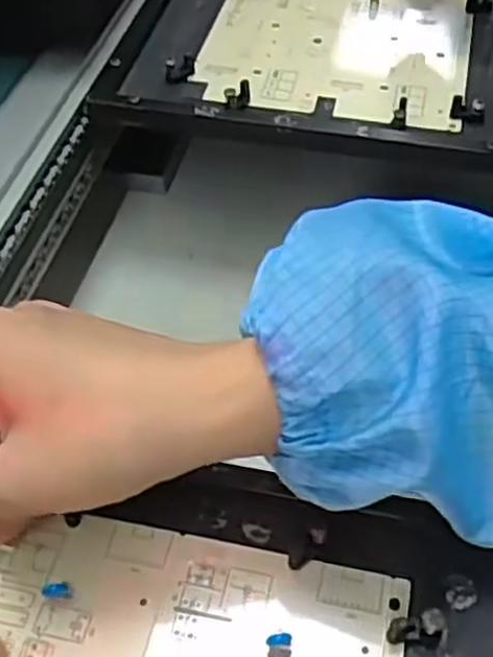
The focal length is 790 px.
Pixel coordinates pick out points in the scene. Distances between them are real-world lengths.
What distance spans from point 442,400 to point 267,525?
108 mm

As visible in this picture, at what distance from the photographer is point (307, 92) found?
480mm

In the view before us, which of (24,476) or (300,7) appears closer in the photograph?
(24,476)

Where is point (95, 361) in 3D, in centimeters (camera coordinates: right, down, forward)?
(-4.9, 1.1, 25.8)

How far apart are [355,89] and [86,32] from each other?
171 mm

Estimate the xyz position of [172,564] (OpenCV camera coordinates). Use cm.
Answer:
(-2.8, 8.9, 30.3)

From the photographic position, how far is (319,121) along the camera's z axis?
452 mm

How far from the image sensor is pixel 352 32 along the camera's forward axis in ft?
1.714

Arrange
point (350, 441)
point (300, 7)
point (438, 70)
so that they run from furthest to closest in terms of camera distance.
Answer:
point (300, 7) > point (438, 70) > point (350, 441)

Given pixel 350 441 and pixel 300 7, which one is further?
pixel 300 7

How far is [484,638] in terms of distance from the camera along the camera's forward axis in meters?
0.282

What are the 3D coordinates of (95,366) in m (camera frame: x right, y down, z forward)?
(-0.048, 0.012, 0.256)

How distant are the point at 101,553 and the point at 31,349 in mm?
92

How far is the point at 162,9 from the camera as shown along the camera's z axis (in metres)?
0.523

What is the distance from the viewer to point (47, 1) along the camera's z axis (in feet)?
1.533

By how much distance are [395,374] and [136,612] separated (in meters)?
0.135

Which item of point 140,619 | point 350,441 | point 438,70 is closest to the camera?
point 350,441

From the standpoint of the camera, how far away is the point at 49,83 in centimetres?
48.3

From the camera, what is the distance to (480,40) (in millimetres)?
515

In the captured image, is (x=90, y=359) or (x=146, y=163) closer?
(x=90, y=359)

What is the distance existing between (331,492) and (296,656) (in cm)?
6.7

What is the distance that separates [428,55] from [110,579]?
373mm

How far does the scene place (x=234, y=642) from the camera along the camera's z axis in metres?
0.284
